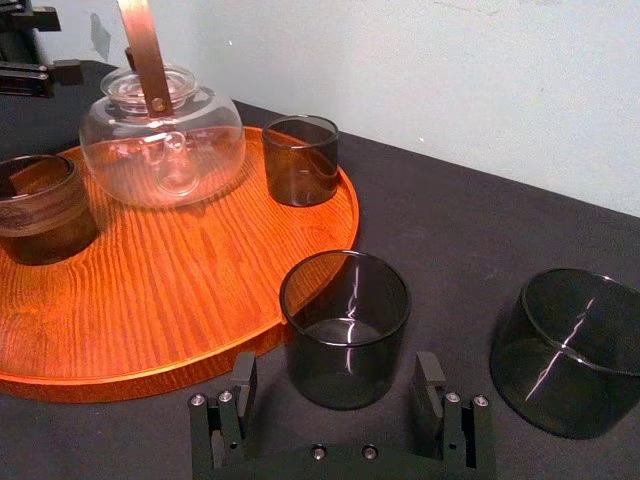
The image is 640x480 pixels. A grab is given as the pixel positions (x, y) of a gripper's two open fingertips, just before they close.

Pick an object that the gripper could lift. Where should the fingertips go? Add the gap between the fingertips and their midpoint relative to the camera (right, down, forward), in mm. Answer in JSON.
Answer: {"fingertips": [[263, 324], [423, 334]], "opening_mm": 88, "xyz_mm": [11, 46, 217]}

